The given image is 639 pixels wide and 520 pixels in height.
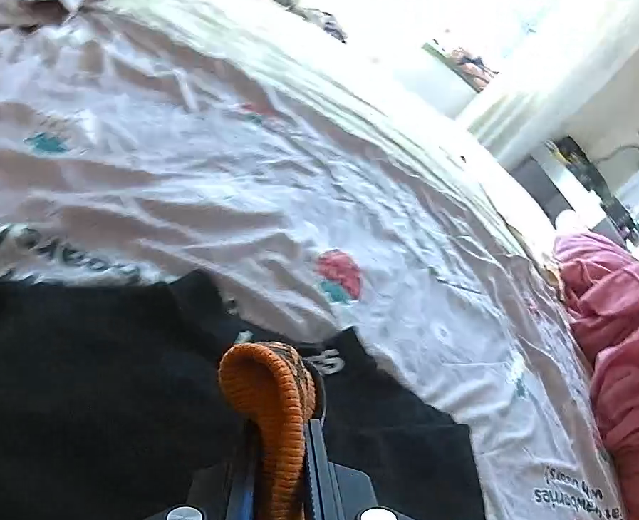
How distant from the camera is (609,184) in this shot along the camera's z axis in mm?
2855

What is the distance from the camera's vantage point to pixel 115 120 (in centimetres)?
37.0

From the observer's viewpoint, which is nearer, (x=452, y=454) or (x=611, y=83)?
(x=452, y=454)

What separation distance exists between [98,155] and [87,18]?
0.33m

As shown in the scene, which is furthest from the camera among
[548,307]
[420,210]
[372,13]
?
[372,13]

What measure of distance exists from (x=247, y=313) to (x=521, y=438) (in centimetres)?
34.9

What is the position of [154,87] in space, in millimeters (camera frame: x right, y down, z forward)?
(-181, -203, 449)

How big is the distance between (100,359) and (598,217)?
8.919 feet

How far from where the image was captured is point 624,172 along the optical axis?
2.81 metres

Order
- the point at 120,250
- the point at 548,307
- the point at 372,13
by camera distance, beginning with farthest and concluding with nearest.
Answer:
the point at 372,13 → the point at 548,307 → the point at 120,250

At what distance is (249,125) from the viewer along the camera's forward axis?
0.51 m

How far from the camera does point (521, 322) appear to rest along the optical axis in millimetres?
644

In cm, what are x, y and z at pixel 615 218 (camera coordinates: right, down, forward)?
(188.7, -34.0, 233.6)

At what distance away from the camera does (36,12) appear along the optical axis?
0.41m

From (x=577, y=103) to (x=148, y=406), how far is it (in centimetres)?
335.1

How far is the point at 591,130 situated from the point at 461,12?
51.12 inches

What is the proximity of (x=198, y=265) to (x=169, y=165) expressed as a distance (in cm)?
12.1

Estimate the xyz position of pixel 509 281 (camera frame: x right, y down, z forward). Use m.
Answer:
(0.319, 0.026, 0.687)

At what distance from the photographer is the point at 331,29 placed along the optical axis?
2.16 metres

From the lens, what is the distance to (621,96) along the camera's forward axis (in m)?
2.59

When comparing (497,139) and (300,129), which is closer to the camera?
(300,129)

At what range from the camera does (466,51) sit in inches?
102.53

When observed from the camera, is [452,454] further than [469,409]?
No
